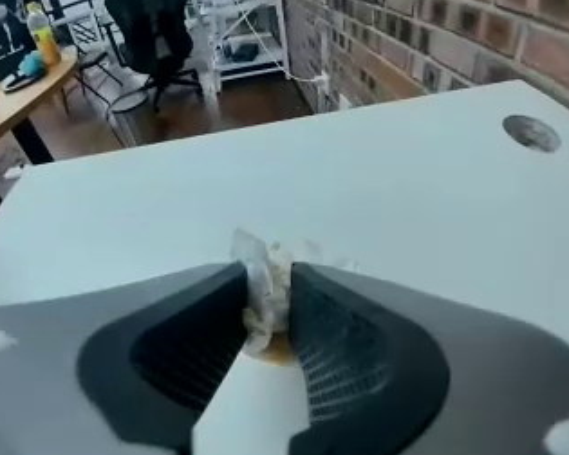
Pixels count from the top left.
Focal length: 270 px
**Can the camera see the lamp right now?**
No

**Depth-wise, point x=26, y=123 or point x=506, y=257: which comes first?**
Point x=506, y=257

**need distance point x=275, y=92 to the flat white table at x=448, y=199
If something is missing from the image, reply 'missing'.**
1879 millimetres

